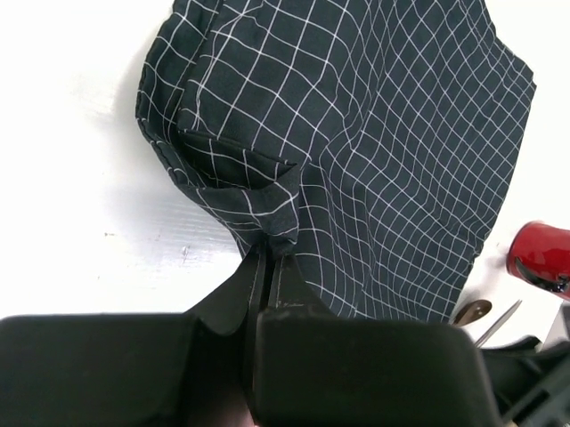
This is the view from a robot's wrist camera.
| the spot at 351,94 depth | 23 cm |
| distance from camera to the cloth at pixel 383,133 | 27 cm |
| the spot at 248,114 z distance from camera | 18 cm |
